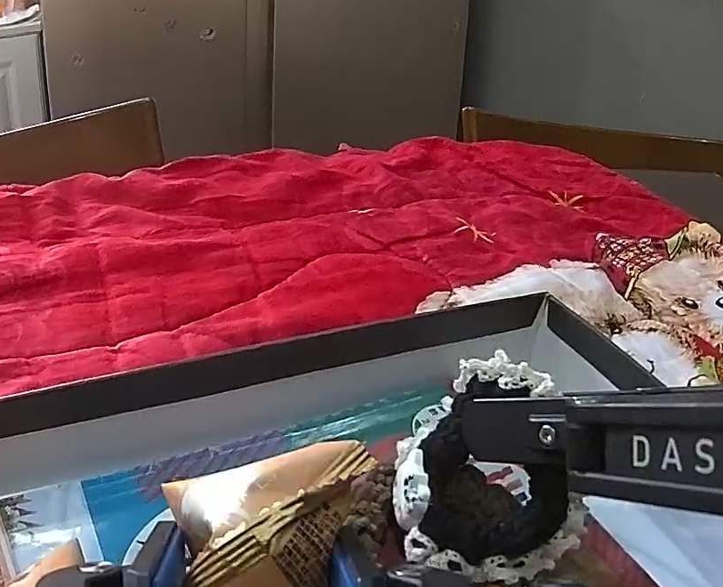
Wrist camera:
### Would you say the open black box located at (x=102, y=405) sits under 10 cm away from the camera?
No

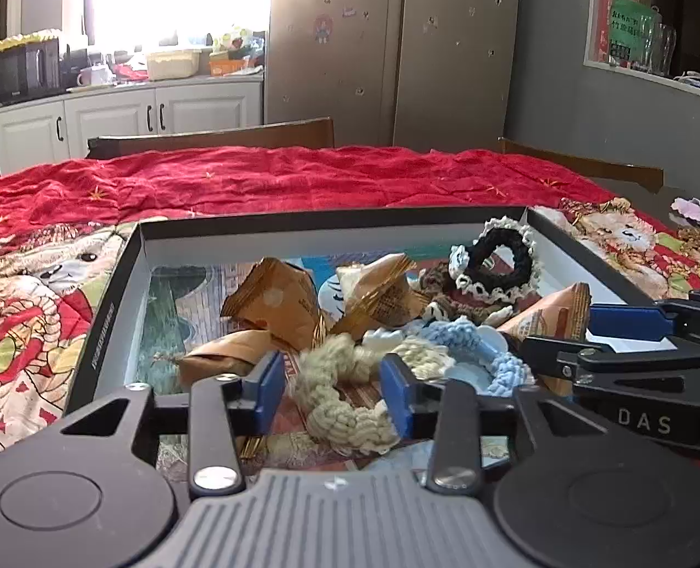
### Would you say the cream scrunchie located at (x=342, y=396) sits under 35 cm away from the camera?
Yes

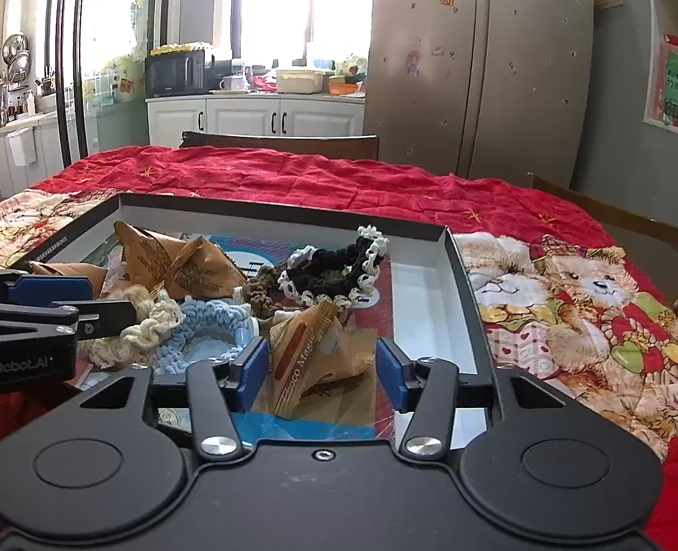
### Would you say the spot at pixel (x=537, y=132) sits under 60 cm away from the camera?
No

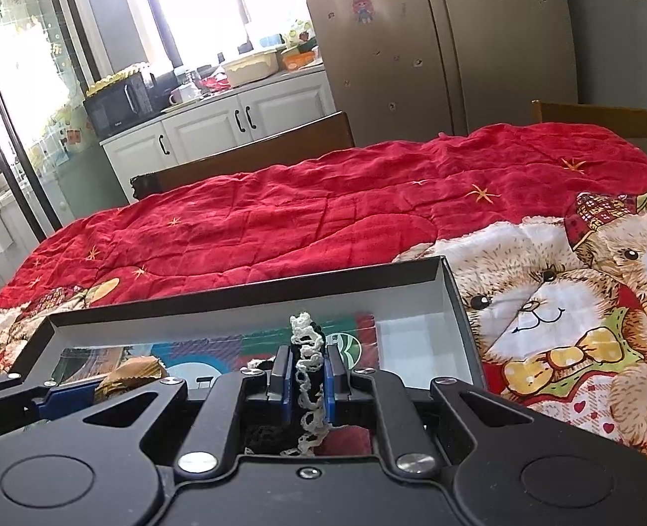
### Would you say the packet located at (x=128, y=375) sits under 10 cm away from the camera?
No

